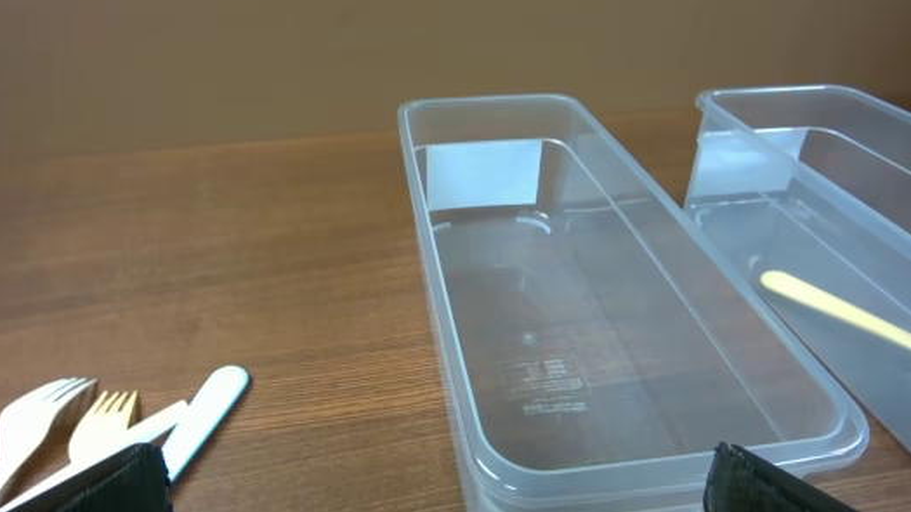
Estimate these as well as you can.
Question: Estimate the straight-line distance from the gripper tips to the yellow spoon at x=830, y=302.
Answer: 12.8 inches

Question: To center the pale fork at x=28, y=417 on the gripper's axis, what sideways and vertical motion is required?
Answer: left: 8.3 inches, then down: 4.8 inches

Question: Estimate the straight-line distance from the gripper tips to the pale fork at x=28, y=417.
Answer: 11.3 inches

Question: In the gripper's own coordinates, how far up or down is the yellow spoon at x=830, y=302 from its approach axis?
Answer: down: 3.4 inches

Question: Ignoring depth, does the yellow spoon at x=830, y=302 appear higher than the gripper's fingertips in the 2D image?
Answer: yes

